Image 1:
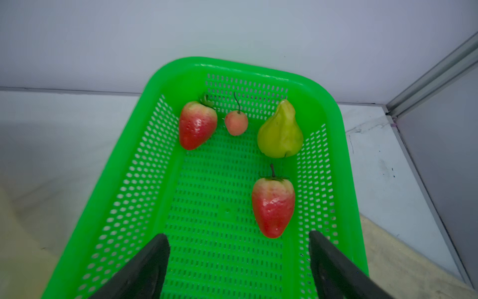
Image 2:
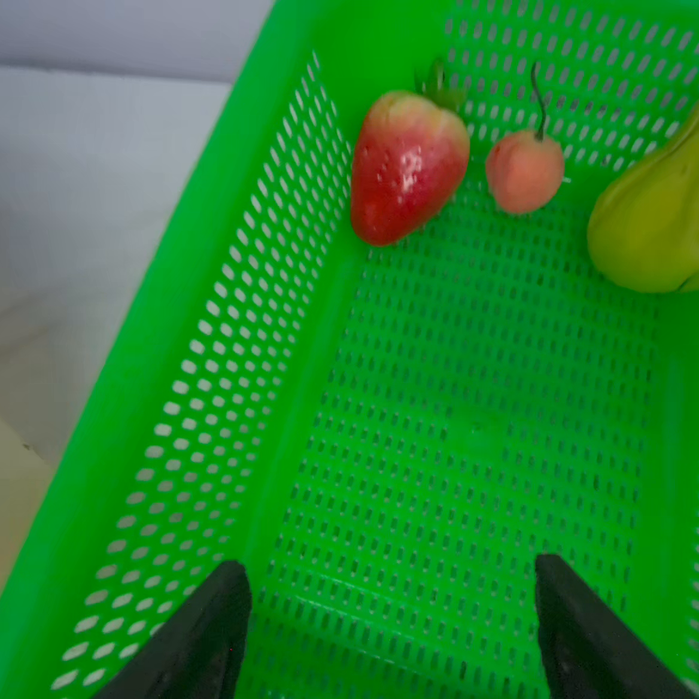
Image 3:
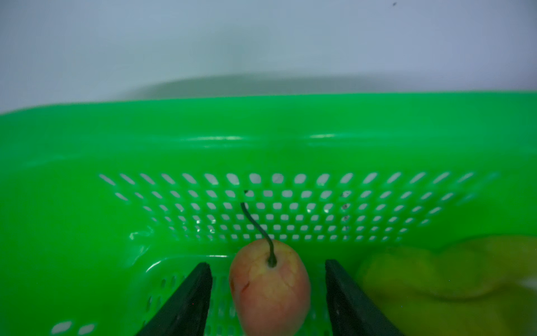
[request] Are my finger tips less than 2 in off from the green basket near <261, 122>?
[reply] No
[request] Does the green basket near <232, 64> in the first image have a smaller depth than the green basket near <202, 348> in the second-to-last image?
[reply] No
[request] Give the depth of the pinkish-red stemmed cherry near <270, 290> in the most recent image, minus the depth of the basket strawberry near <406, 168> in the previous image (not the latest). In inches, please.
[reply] -4.4 in
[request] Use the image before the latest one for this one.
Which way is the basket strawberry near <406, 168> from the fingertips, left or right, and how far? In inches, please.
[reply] 0.5 in right
